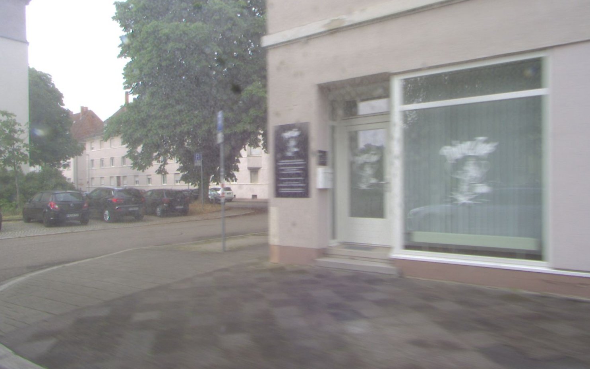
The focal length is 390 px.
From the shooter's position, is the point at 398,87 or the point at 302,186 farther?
the point at 302,186

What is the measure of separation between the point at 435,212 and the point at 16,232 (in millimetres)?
14660

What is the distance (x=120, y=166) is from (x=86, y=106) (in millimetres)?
24682

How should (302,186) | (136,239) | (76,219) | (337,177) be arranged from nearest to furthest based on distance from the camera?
(302,186), (337,177), (136,239), (76,219)

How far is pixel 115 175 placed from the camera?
206ft

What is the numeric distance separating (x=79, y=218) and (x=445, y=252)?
16346 millimetres

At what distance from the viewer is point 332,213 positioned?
7220mm

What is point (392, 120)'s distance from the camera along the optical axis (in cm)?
679

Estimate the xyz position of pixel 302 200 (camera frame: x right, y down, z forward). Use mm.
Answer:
(131, 270, 6774)

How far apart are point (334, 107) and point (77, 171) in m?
77.8

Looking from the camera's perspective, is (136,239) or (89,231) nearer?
(136,239)

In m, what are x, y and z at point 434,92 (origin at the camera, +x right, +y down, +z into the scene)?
(2.12, -1.34, 6.03)

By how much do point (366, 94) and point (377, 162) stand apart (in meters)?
1.18

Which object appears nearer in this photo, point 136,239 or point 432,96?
point 432,96

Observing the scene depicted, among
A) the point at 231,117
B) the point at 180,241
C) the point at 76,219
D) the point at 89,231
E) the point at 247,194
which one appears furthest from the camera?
the point at 247,194

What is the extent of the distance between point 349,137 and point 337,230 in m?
1.67

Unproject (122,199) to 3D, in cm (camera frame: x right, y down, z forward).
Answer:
(-794, 63, 1768)

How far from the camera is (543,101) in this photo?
17.3ft

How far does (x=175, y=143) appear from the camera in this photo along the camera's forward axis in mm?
25763

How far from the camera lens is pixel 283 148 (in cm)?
695

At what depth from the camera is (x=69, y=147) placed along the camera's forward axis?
3519 centimetres

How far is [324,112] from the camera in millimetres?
6837

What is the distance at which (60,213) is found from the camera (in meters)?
15.8
